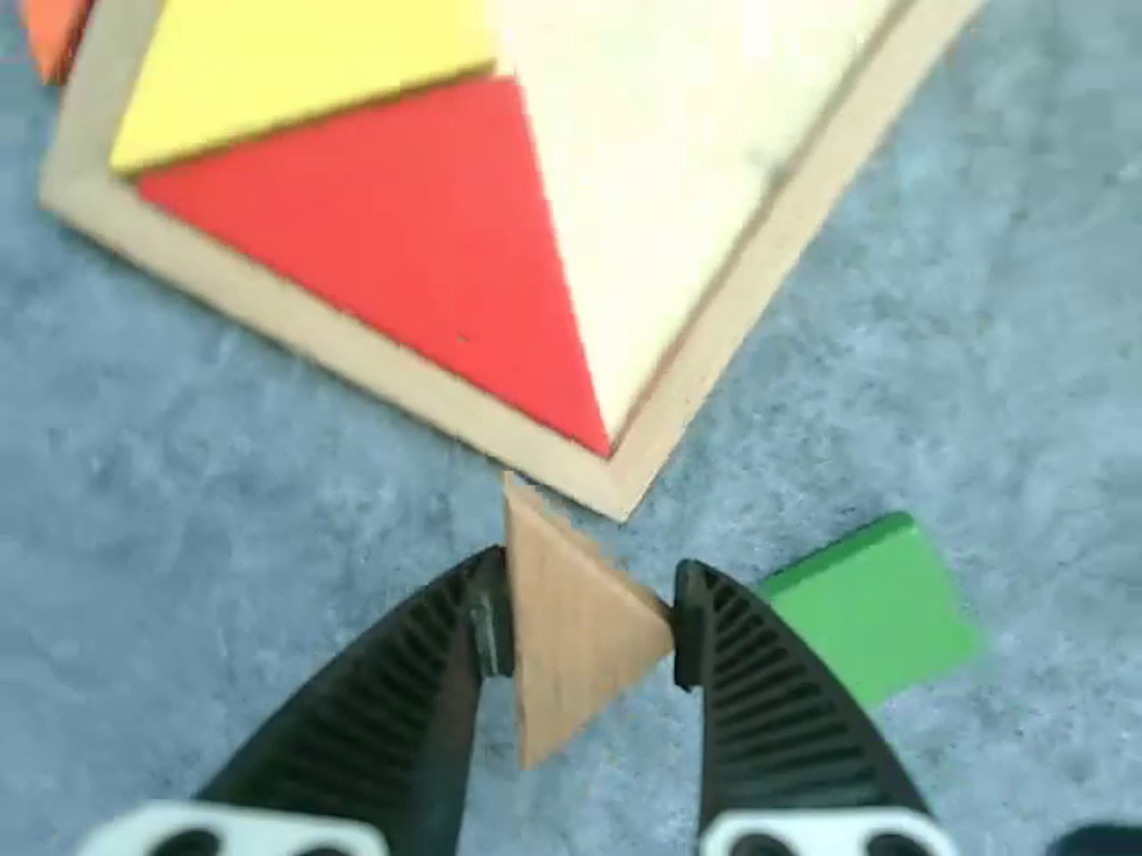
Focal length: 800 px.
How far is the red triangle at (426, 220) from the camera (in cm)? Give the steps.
True size ≈ 4.9 cm
Opposite edges: (369, 323), (508, 78)
Size in pixels = √((508 - 369)² + (323 - 78)²) = 282 px
Depth = focal length × true size / size in pixels = 800 × 4.9 / 282 = 13.9 cm
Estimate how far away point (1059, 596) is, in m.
0.178
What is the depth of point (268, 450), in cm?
16.4
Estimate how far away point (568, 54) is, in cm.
13.9
